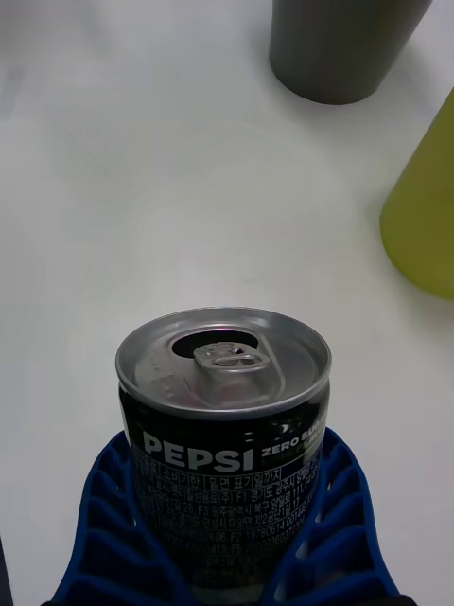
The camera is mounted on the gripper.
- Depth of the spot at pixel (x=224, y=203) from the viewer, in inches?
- approximately 15.7 in
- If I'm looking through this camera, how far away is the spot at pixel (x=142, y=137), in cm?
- approximately 41.8 cm
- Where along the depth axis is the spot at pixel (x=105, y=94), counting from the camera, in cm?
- approximately 43.7 cm
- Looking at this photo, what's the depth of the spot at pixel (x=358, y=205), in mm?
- approximately 413 mm
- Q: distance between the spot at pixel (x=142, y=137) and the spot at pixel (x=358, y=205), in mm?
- approximately 255 mm
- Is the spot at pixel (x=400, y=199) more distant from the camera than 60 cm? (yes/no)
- no
